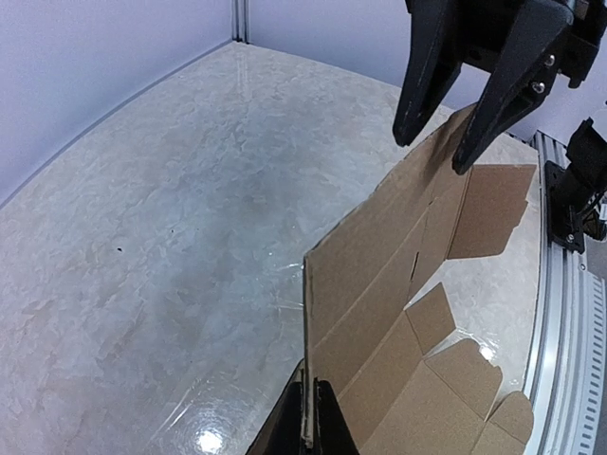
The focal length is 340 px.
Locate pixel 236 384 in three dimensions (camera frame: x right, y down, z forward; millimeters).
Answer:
(-59, 136, 267)

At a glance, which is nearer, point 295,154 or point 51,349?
point 51,349

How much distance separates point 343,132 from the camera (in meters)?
0.490

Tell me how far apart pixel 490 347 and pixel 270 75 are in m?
0.570

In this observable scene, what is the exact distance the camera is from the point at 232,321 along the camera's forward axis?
0.303 meters

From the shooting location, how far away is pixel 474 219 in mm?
234

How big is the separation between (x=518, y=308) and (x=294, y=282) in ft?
0.847

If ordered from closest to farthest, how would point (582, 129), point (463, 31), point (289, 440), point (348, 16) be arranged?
point (289, 440) < point (463, 31) < point (582, 129) < point (348, 16)

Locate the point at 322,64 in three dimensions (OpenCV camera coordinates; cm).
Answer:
(3.8, -33.6, 63.4)

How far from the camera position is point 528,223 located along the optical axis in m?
0.406

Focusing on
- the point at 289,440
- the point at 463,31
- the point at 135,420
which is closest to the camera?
the point at 289,440

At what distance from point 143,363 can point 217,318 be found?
0.085 m

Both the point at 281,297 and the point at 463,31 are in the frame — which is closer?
the point at 463,31

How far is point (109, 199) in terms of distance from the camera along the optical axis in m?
0.383

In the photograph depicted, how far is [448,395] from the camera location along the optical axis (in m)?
0.257

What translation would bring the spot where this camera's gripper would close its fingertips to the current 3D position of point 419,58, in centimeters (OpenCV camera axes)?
(4.4, -11.7, 2.0)

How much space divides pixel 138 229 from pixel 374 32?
0.583m

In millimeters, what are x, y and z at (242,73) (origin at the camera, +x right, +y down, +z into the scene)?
(-120, -299, 593)

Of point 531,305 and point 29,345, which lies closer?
point 29,345

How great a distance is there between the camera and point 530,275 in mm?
352

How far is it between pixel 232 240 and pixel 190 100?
313 millimetres

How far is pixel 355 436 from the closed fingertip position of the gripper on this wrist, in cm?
19.1

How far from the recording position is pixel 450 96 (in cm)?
60.7

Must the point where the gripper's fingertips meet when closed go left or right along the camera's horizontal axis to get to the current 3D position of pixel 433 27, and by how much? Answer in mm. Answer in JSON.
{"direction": "right", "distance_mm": 49}

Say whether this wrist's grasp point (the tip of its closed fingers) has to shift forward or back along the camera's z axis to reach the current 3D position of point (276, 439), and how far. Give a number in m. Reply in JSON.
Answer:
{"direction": "back", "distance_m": 0.031}

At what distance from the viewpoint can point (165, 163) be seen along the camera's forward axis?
42.7 centimetres

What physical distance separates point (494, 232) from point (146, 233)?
353 mm
